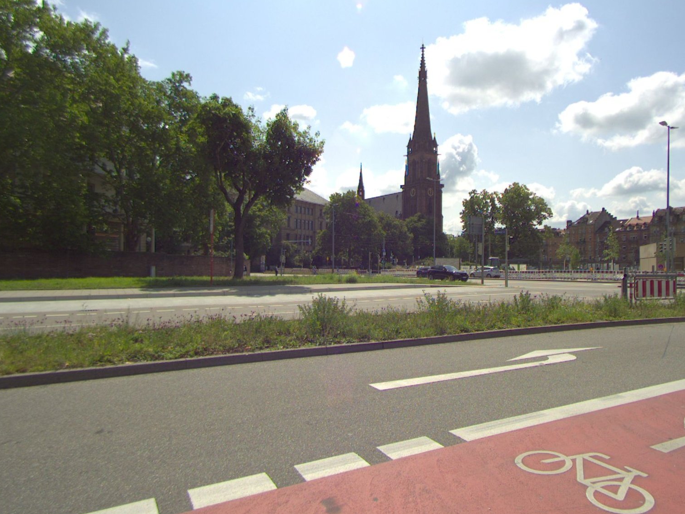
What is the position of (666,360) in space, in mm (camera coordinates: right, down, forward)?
(4845, 1483, 6562)

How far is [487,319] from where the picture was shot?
906 centimetres

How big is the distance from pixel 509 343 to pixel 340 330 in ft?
9.50

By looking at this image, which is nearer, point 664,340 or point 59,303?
point 664,340

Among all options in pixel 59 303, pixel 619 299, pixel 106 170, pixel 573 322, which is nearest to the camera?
pixel 573 322

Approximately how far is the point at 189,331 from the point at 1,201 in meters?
31.6

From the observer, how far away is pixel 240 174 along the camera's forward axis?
90.8 feet

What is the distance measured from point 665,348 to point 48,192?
117ft

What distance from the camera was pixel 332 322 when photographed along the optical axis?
785cm

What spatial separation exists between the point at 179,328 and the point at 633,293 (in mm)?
12774

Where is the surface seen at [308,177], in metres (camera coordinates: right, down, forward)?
(-1.96, -4.49, 26.36)

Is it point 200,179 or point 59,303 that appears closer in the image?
point 59,303

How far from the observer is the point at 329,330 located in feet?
24.6

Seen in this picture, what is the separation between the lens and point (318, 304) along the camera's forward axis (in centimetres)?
792

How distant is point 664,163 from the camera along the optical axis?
35.4 meters

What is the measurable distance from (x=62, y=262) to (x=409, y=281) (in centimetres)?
2728

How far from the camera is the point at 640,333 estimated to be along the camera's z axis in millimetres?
8631

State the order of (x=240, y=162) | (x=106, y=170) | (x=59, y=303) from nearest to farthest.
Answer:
(x=59, y=303), (x=240, y=162), (x=106, y=170)

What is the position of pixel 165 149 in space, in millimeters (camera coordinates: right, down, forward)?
(-15643, -9134, 40200)

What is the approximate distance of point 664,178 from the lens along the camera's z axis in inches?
1392

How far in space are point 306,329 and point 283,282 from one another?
49.4 ft

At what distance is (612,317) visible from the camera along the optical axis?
10.2 meters
